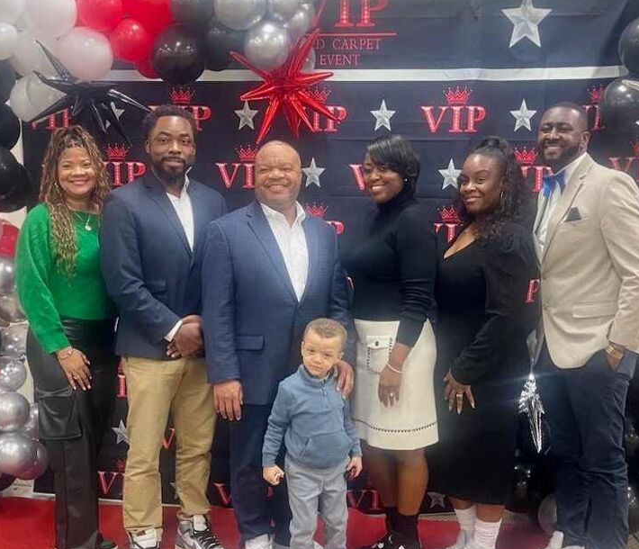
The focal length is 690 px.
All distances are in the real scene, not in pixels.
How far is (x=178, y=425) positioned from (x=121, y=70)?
152cm

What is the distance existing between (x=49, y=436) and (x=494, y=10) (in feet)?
7.75

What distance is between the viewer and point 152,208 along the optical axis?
91.1 inches

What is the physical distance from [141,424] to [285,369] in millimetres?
555

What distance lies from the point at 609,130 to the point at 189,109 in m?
1.69

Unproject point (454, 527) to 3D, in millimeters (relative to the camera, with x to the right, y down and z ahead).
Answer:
(572, 1071, 2925)

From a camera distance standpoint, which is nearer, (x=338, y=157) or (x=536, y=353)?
(x=536, y=353)

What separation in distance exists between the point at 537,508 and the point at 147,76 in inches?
95.1

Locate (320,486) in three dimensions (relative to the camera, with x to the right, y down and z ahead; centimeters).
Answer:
(0, 69, 225)

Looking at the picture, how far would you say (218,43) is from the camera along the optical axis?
262cm

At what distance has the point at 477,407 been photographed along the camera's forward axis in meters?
2.38

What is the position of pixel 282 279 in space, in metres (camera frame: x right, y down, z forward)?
(-0.12, 0.02, 2.26)

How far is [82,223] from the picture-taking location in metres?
2.34

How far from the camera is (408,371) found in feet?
7.58

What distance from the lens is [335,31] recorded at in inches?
113

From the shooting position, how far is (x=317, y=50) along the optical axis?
9.45 feet

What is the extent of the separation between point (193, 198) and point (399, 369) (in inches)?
36.6

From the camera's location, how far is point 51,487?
3117mm

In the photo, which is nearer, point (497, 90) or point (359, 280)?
point (359, 280)

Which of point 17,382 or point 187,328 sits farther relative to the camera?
point 17,382

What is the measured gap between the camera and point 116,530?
2.81 m
